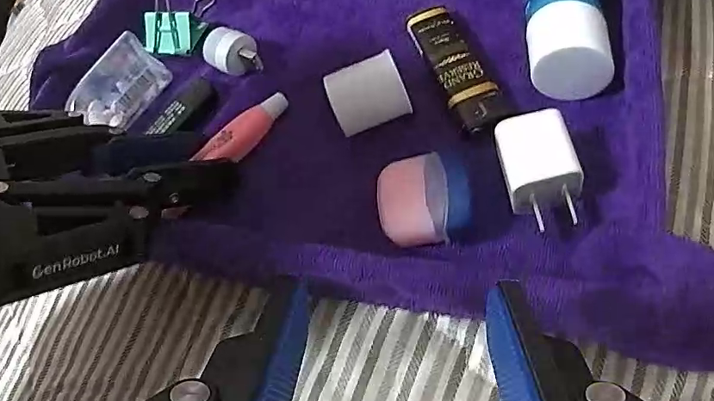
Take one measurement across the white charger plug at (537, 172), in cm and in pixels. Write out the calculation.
True size: about 2.7 cm
Edge pixels: (506, 181), (579, 162)
Size in the image = sqrt((579 - 506)^2 + (181 - 162)^2) = 75 px
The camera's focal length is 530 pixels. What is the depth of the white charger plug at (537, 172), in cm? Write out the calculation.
Distance from the camera = focal length * true size / size in the image = 530 * 2.7 / 75 = 19.1 cm
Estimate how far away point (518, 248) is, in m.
0.192
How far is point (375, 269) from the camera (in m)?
0.167
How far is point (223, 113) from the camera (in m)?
0.264
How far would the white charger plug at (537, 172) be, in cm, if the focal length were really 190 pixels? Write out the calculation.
Distance from the camera = focal length * true size / size in the image = 190 * 2.7 / 75 = 6.8 cm
